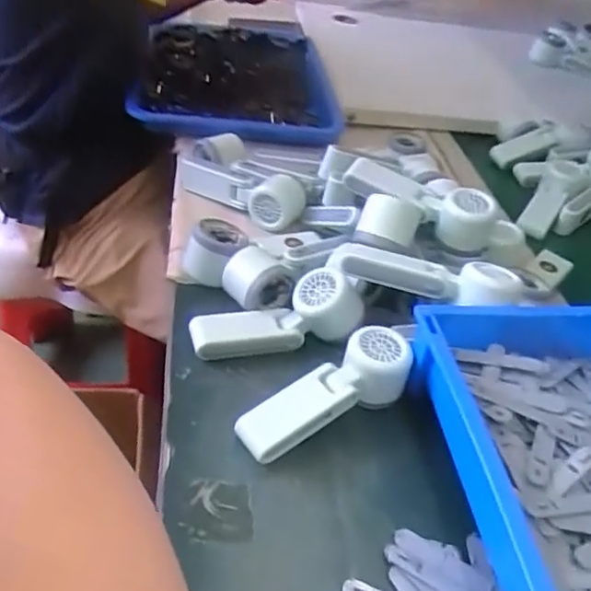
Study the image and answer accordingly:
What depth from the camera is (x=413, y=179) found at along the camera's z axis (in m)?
0.688

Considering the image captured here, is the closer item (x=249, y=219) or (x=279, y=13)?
(x=249, y=219)

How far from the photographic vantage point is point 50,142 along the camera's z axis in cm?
93.2

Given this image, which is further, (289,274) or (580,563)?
(289,274)

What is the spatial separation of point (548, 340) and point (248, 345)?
0.912 ft

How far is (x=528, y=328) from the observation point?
54.7 cm

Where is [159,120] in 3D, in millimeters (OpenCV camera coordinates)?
(-191, -247, 848)

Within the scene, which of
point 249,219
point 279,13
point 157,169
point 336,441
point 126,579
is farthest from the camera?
point 279,13

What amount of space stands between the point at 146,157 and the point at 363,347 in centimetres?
54.5

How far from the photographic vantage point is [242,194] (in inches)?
28.54

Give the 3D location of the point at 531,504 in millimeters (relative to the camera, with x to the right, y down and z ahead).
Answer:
(160, 142, 409)

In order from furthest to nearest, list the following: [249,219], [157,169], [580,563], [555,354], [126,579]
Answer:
[157,169]
[249,219]
[555,354]
[580,563]
[126,579]

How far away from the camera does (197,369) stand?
55.1 centimetres

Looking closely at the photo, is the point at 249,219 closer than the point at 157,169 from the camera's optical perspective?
Yes

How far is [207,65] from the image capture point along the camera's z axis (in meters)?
0.988

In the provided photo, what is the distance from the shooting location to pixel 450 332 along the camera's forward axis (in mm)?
555

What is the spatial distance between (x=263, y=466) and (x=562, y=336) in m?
0.300

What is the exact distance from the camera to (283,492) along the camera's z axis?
46.2cm

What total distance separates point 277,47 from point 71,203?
0.506 metres

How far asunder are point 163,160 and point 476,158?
53.0 centimetres

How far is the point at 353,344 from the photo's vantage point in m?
0.533

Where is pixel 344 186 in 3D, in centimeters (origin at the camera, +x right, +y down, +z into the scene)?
(5.5, -12.1, 67.0)

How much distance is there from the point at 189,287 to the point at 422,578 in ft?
1.169
